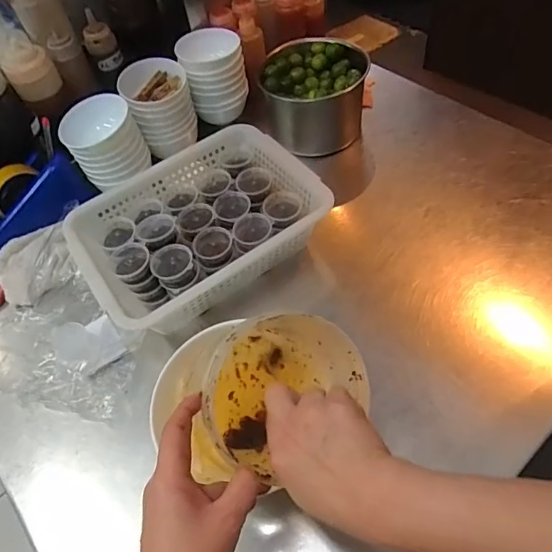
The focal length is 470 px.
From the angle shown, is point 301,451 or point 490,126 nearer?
point 301,451

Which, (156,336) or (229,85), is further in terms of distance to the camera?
(229,85)

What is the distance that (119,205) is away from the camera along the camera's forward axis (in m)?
0.68

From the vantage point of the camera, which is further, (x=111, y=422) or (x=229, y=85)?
(x=229, y=85)

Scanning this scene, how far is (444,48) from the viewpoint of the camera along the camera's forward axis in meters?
2.17

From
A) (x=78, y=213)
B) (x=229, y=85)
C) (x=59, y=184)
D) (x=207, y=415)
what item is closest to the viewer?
(x=207, y=415)

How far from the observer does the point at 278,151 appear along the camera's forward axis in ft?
2.26

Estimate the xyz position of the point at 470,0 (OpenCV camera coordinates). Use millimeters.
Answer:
(796, -1128, 1939)

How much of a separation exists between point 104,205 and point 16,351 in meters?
0.23

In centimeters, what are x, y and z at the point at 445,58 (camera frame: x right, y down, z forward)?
(78.6, -100.7, 219.5)

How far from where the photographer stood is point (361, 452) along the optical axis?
12.15 inches

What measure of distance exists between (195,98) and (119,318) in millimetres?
425

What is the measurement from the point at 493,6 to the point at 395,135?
1.52 m

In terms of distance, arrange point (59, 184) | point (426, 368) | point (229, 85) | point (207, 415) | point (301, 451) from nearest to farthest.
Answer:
point (301, 451) → point (207, 415) → point (426, 368) → point (59, 184) → point (229, 85)

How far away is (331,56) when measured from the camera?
76.7cm

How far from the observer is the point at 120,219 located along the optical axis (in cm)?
67.4

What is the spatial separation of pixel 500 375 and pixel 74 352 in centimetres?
50.5

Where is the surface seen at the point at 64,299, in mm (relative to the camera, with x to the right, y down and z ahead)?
(-297, 32, 664)

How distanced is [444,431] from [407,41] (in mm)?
2312

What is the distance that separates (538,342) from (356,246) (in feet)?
0.86

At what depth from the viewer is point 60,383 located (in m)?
0.59

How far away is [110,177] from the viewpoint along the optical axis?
742 mm

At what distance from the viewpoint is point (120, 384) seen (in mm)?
586
